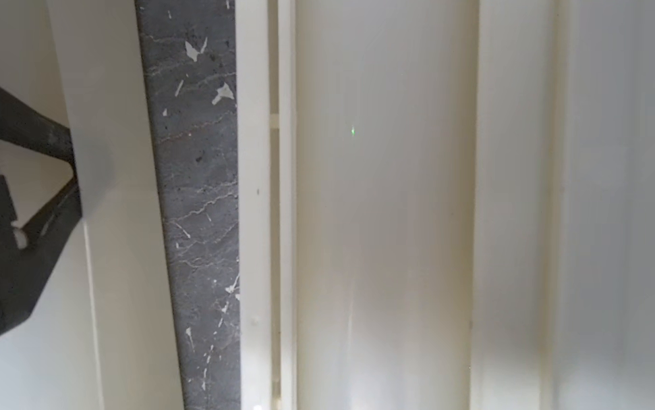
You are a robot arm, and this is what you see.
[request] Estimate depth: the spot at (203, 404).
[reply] Maybe 226 mm.
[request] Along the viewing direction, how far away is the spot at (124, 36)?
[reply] Estimated at 216 mm.
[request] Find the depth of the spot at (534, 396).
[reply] It's roughly 127 mm from the lens.
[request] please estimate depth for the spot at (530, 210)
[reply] Around 127 mm.
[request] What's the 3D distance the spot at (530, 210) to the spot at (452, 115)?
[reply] Somewhere around 33 mm.
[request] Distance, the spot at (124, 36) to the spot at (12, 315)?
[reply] roughly 137 mm
